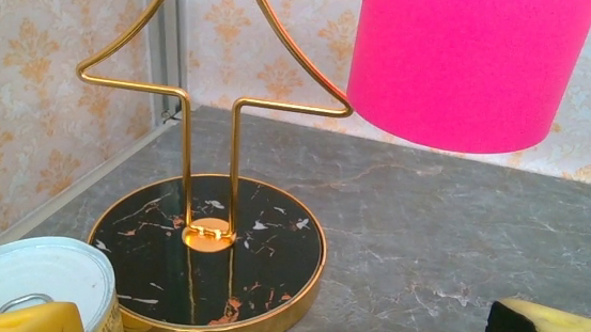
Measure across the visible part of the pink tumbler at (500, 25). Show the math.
True size ≈ 7.3 cm
Edges: (362, 2), (583, 40)
Size in pixels = √((583 - 362)² + (40 - 2)²) = 224 px
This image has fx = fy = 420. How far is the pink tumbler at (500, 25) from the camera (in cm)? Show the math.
Depth = focal length · true size / size in pixels = 420 · 7.3 / 224 = 13.7 cm
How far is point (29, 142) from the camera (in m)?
0.37
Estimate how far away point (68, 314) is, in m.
0.09
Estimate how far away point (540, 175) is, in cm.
42.8
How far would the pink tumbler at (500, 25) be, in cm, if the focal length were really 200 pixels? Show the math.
Depth = focal length · true size / size in pixels = 200 · 7.3 / 224 = 6.5 cm
